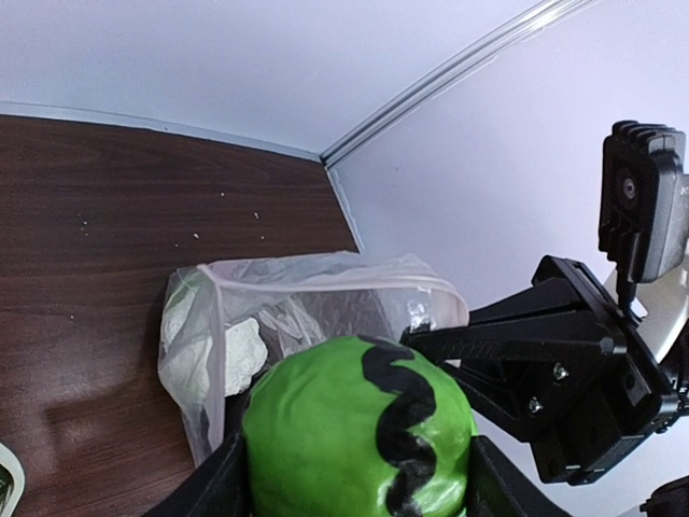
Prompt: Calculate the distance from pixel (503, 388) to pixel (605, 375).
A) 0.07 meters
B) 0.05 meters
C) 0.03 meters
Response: B

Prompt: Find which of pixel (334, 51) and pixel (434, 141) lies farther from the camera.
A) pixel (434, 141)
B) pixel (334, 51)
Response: A

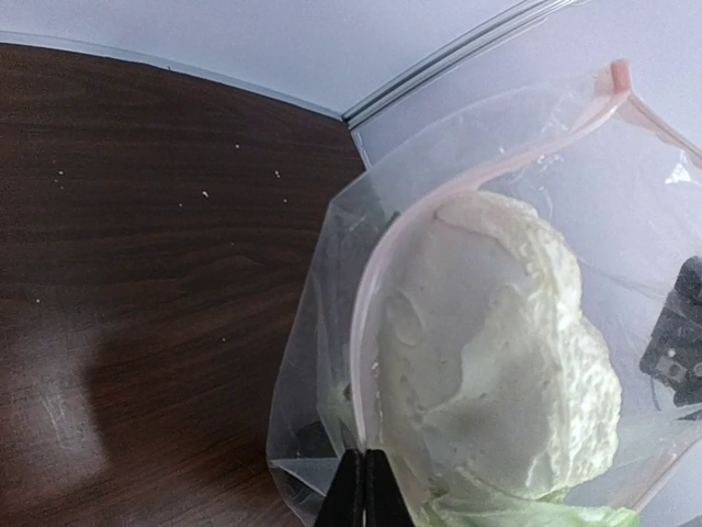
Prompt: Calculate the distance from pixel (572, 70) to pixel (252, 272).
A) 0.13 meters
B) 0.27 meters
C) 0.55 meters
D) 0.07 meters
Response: C

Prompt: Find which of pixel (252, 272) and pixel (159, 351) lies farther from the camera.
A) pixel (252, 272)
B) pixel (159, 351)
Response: A

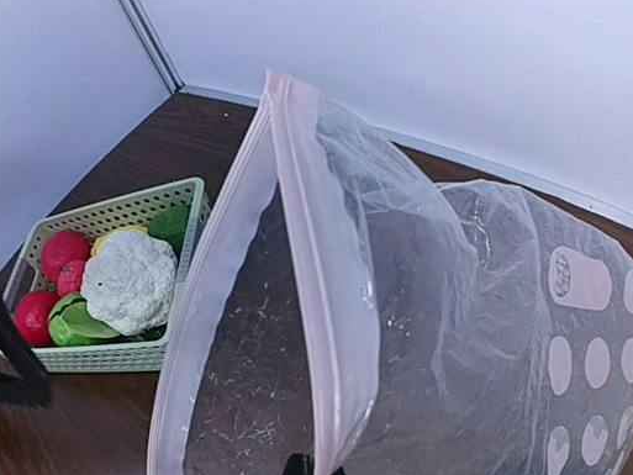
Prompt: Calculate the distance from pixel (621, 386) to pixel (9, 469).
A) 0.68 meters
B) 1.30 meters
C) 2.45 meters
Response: A

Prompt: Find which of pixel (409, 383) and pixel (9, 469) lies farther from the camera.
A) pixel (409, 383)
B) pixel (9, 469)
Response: B

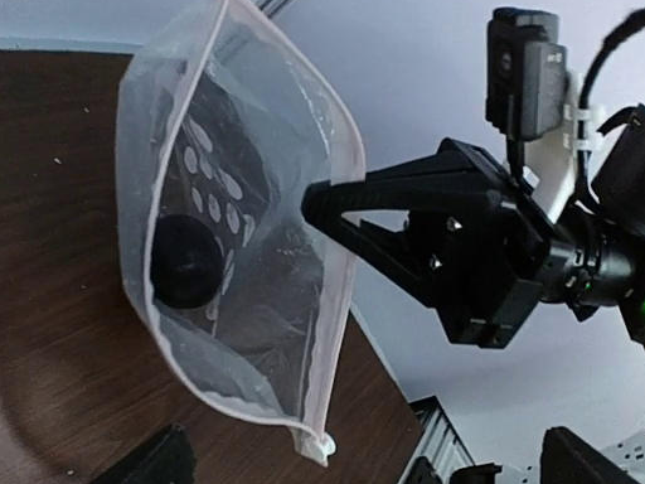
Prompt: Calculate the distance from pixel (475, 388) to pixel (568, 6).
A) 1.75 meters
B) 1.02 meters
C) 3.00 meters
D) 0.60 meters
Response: D

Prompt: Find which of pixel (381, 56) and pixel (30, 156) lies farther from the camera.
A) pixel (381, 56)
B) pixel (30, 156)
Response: A

